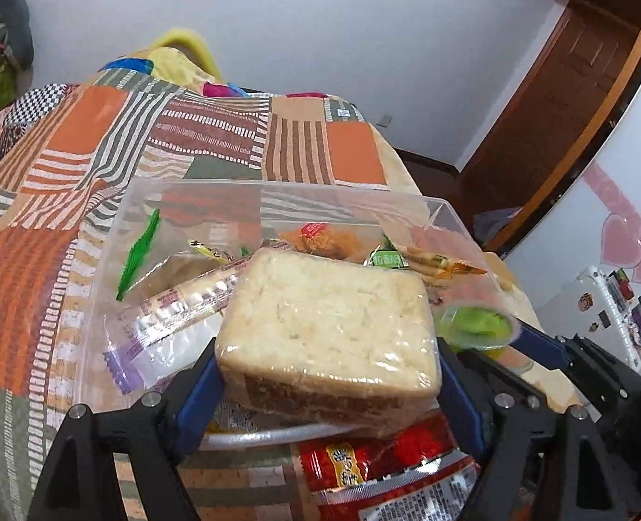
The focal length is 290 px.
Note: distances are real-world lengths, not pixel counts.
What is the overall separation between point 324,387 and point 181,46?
1.457 metres

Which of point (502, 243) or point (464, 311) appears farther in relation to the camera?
point (502, 243)

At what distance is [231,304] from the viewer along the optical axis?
9.6 cm

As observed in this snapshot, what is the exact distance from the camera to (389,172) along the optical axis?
50.4 centimetres

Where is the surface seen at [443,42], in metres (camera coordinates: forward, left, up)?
(1.183, -0.693, 1.257)

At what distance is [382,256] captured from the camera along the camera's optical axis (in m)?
0.167

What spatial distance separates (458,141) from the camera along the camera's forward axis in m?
1.859

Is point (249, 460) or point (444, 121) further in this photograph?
point (444, 121)

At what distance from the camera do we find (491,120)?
65.83 inches

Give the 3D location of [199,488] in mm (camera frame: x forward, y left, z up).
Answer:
(111, 69, -126)

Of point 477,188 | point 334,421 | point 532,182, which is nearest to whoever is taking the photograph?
point 334,421

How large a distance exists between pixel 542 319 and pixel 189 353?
0.923 meters

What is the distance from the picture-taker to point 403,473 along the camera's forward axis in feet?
0.405

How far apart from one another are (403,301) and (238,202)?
0.128m

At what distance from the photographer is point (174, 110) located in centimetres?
39.3

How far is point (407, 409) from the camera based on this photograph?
83 mm

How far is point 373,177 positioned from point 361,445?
43.8 cm

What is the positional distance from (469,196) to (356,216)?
2.100 m

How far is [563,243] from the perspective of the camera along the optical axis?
2.822ft

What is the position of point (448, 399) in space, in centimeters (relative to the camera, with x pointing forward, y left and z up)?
(8.0, -4.2, -4.5)

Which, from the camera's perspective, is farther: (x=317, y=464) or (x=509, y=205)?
(x=509, y=205)

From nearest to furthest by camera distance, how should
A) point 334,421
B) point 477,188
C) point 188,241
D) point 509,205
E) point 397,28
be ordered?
point 334,421 < point 188,241 < point 397,28 < point 509,205 < point 477,188

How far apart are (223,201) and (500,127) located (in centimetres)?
218.7
